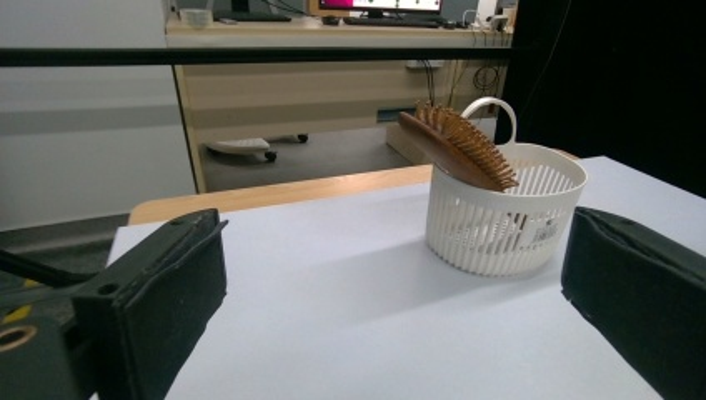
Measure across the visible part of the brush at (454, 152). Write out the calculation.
True size ≈ 4.4 cm
Edges: (440, 167), (476, 130)
Size in pixels = √((476 - 440)² + (167 - 130)²) = 52 px
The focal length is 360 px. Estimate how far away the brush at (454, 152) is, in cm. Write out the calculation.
Depth = focal length × true size / size in pixels = 360 × 4.4 / 52 = 30.5 cm
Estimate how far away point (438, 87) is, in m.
1.684
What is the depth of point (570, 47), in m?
1.374
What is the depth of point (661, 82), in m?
1.251
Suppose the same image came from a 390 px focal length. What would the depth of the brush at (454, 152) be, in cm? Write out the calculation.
Depth = focal length × true size / size in pixels = 390 × 4.4 / 52 = 33.0 cm
